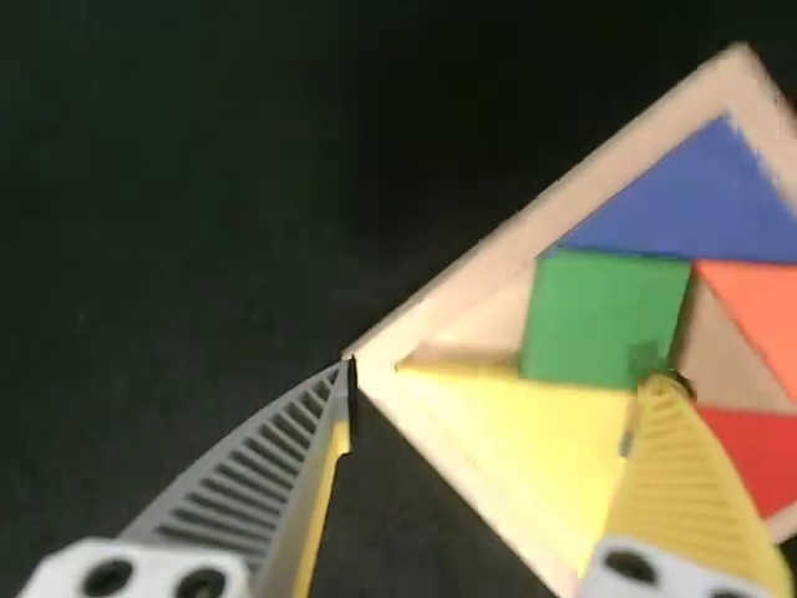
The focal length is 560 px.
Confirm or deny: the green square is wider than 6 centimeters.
Nope.
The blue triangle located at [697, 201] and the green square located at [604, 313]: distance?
3.3 centimeters.
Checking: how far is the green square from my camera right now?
13.8 centimeters.
